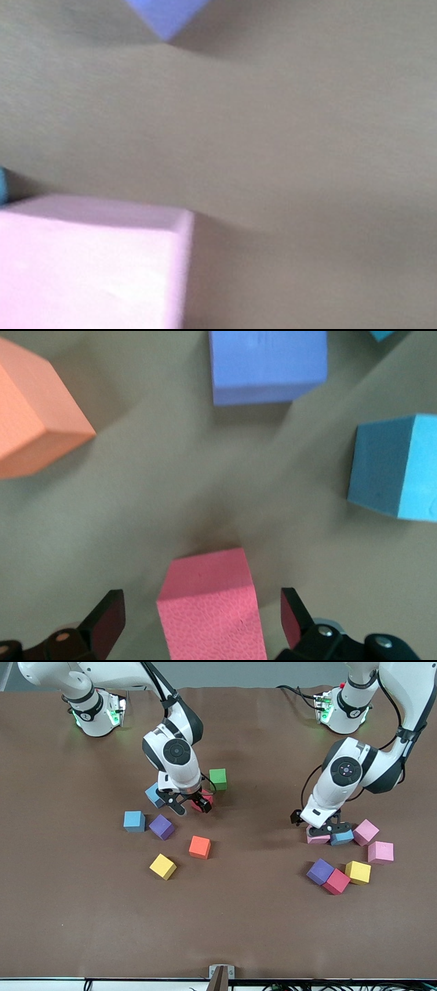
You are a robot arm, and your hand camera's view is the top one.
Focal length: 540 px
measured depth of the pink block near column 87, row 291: 17.8 cm
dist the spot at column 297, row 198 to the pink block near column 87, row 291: 10.1 cm
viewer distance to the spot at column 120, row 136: 23.6 cm
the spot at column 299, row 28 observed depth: 23.1 cm
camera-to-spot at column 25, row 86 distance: 23.6 cm
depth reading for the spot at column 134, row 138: 23.6 cm
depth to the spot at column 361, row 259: 23.4 cm
